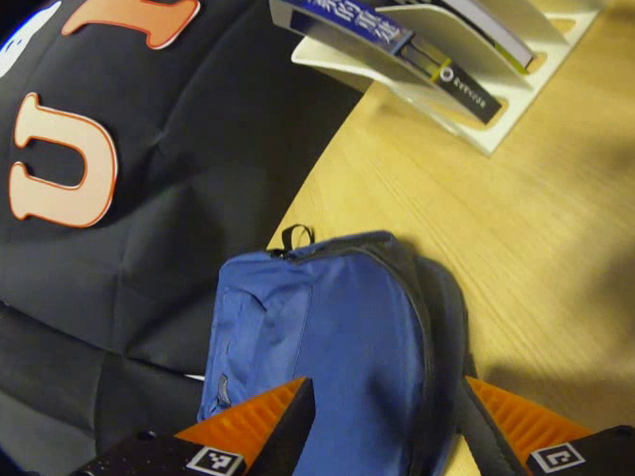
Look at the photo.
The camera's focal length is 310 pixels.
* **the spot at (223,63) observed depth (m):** 0.432
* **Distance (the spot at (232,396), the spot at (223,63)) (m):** 0.578
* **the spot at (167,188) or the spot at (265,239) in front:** spot at (167,188)
